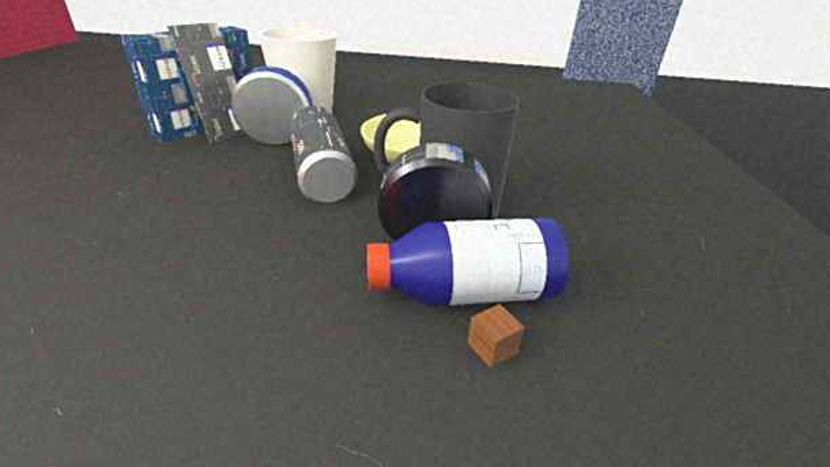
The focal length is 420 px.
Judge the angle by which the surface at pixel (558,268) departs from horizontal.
66 deg.
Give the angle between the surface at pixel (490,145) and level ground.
89 deg.
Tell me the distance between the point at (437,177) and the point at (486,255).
6.7 centimetres.
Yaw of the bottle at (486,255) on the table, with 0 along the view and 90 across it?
81 deg.
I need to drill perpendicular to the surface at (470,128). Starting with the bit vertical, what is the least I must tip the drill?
90 deg.
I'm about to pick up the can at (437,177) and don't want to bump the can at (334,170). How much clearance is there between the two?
5.6 centimetres.
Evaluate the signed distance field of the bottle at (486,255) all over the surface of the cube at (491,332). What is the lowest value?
0.8 centimetres.
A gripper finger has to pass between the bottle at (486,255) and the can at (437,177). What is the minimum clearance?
0.5 centimetres.
